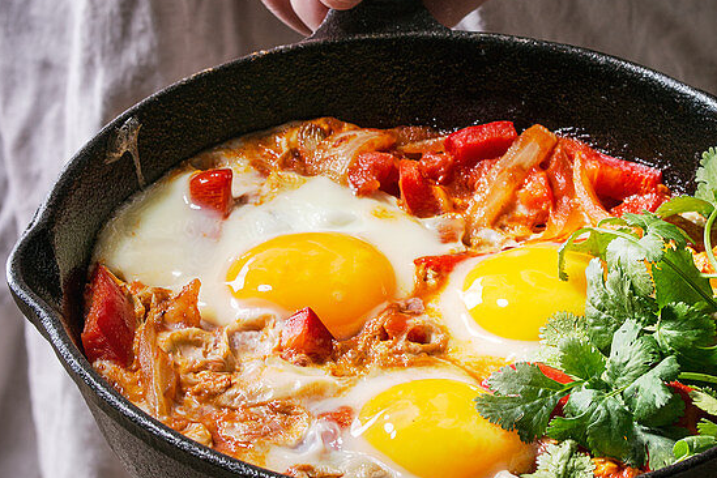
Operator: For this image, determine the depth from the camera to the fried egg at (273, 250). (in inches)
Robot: 20.3
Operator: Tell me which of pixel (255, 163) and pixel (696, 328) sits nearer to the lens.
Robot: pixel (696, 328)
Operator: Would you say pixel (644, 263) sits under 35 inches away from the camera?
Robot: yes
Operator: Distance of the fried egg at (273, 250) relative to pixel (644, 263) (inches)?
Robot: 3.9
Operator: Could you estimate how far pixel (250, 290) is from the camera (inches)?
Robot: 20.0
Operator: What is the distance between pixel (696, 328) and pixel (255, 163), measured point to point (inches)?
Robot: 5.6
